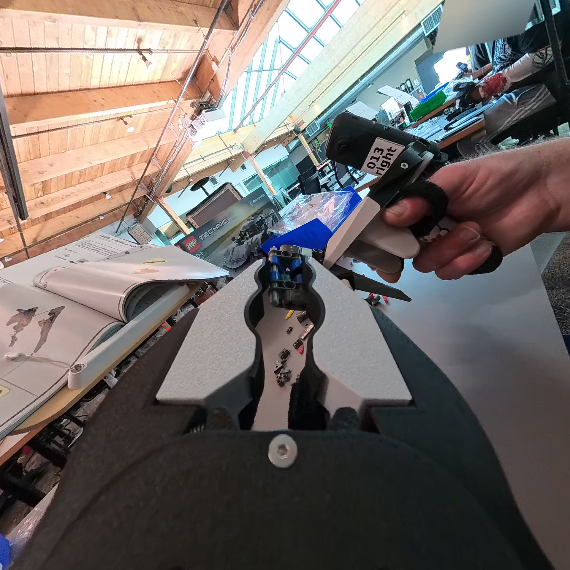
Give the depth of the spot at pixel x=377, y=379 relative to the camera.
2.6 in
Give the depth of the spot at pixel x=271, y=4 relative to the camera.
128.2 in
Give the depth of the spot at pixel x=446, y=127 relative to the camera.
57.8 in
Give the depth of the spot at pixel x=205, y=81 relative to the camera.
169.0 in
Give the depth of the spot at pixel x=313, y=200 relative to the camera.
30.6 in
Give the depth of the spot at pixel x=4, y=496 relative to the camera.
98.0 in
